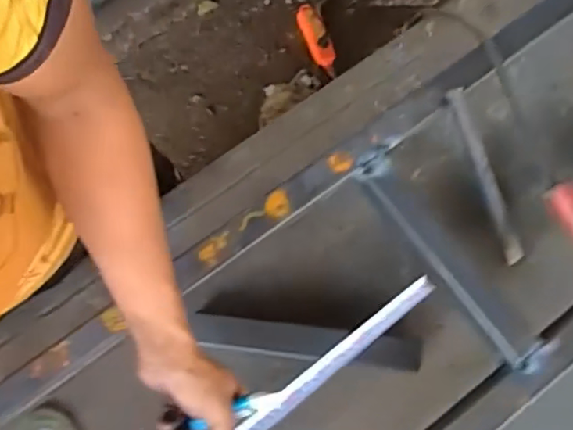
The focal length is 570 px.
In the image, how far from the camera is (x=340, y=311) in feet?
2.350

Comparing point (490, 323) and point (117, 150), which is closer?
point (117, 150)

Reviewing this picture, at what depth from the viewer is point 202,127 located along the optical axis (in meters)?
1.519

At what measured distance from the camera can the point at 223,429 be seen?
51.9cm

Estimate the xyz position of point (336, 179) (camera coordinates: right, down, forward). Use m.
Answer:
(0.057, -0.041, 0.659)

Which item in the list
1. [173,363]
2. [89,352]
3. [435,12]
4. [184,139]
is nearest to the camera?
[173,363]

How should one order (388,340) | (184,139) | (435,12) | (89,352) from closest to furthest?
(89,352) → (388,340) → (435,12) → (184,139)

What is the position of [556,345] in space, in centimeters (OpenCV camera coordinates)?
(28.7, 13.8, 62.4)

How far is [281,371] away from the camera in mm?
661

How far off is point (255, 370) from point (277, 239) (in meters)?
0.164

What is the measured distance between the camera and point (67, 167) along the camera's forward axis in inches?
16.58

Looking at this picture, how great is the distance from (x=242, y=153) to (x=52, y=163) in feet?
1.216

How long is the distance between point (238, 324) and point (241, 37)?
3.615 ft

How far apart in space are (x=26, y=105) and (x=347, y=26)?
4.611 ft

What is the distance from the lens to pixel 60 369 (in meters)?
0.585

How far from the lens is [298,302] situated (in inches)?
28.42

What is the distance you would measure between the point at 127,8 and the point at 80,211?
1101 mm

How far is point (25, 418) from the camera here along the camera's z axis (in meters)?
0.653

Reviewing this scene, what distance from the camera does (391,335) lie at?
672 mm

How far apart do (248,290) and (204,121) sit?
895 mm

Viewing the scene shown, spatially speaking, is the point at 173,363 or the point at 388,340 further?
the point at 388,340

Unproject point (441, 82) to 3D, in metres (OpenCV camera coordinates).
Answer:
(0.189, -0.163, 0.714)

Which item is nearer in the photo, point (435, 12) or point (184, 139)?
point (435, 12)
